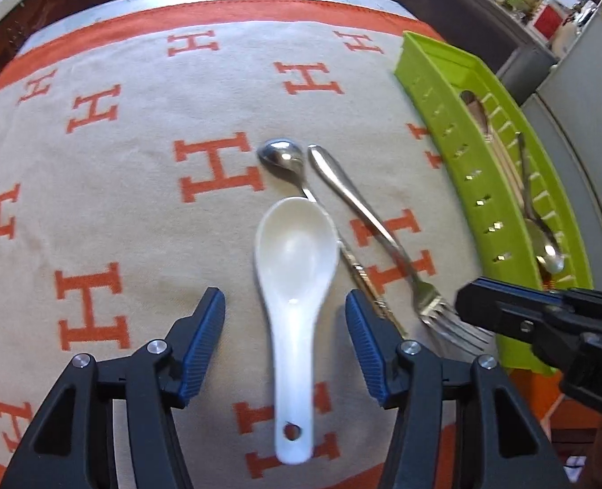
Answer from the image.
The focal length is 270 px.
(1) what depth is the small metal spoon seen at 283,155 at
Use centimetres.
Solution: 15.5 centimetres
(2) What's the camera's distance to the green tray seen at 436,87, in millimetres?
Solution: 172 millimetres
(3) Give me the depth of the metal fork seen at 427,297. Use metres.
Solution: 0.148 metres
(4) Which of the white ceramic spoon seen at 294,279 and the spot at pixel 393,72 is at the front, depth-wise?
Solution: the white ceramic spoon seen at 294,279
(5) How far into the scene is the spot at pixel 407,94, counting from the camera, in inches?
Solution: 8.4 inches
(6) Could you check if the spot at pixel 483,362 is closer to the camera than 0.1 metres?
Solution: yep
